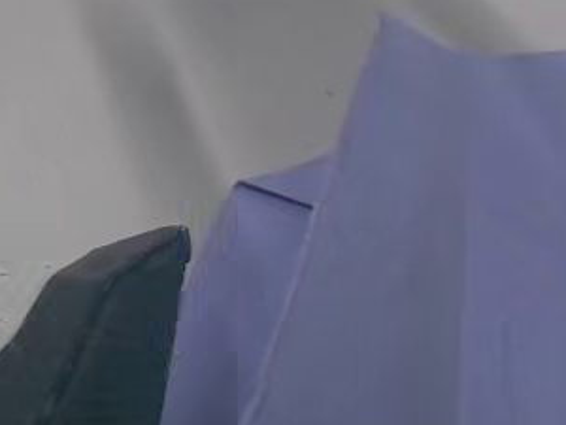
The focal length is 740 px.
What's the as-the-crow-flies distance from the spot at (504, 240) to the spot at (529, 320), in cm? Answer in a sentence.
Going straight from the spot at (504, 240) to the spot at (529, 320) covers 1.8 cm.
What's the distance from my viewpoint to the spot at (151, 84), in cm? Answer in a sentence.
The distance between the lens and the spot at (151, 84) is 19.0 cm.
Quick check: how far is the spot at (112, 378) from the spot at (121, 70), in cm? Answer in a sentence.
Between the spot at (112, 378) and the spot at (121, 70), the distance is 13.3 cm.
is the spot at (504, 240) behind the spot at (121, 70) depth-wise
no
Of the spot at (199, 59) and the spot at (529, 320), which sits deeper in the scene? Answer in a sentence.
Of the pair the spot at (199, 59) and the spot at (529, 320), the one farther out is the spot at (199, 59).
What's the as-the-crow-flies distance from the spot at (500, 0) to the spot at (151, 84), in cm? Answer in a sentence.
Taking depth into account, the spot at (500, 0) and the spot at (151, 84) are 10.5 cm apart.
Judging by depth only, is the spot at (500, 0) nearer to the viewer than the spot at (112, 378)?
no
